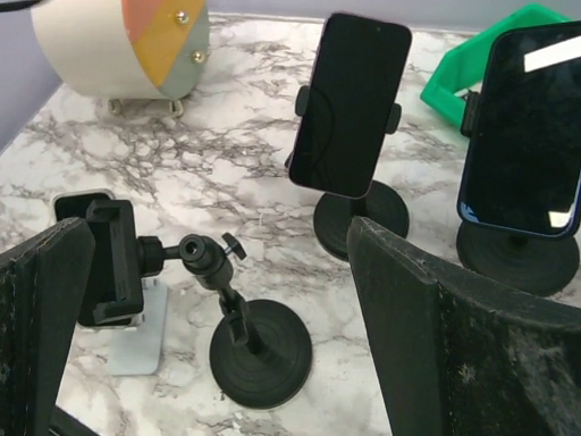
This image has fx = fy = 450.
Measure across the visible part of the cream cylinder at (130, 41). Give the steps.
Actual size ~ 26.9 cm
Edge pixels: (45, 52), (209, 32)
Size in pixels = sqrt((209 - 45)**2 + (52 - 32)**2) = 165 px
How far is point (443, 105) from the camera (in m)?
0.570
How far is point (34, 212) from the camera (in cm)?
70.6
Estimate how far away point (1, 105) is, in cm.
85.8
